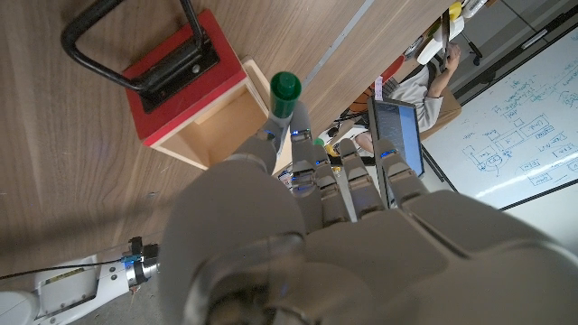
What's the straight distance from the surface at (x=57, y=13) over to the black handle at (x=106, y=74)? Roughly is fine. Write numbers in words.
five centimetres
I want to know how far the surface at (x=57, y=13) is from the camera. Roughly is fine. Write numbers in words.
sixteen centimetres
How far does the surface at (x=279, y=65) sit from the surface at (x=242, y=106)? Roughly is fine. Write numbers in words.
nine centimetres
What's the distance from my viewpoint to the black handle at (x=106, y=74)? Roughly is fine. Write numbers in words.
seventeen centimetres
Tell me: the surface at (x=242, y=106) or the surface at (x=172, y=69), which is nearer the camera?
the surface at (x=172, y=69)
